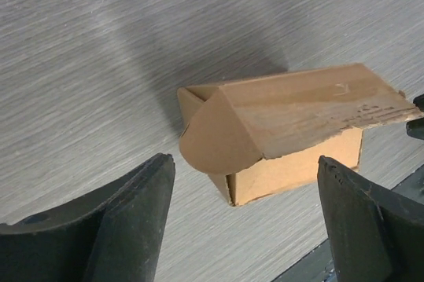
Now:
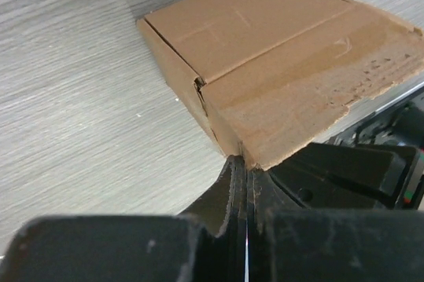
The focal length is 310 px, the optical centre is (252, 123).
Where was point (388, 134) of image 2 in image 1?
out of view
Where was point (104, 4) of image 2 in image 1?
[189, 76]
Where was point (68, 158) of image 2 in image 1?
hidden
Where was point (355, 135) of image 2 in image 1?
out of view
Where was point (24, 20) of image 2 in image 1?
[137, 94]
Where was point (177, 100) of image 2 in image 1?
hidden
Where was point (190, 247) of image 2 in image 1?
on the gripper
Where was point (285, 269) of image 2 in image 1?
on the gripper
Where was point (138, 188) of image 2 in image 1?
[223, 239]
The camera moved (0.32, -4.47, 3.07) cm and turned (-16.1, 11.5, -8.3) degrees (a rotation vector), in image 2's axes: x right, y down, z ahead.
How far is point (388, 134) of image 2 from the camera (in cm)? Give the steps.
Match in image 1: out of view, so can't triangulate
Depth by eye: about 52.3 cm
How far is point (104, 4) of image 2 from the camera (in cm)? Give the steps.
Match in image 1: (189, 76)
Lens distortion: small
Without the rotation = (189, 76) rotated by (16.1, -11.5, 8.3) degrees = (126, -42)
Parallax in y = -42 - 4 = -46 px
Pixels from centre = -42 - 123 = -165 px
Depth = (focal length * move down - pixels from centre * move ahead) / parallax = (310 * (-4.47) - (-165) * 3.07) / (-46) = (-1385.7 - (-506.55)) / (-46) = -879.15 / (-46) = 19.1 cm
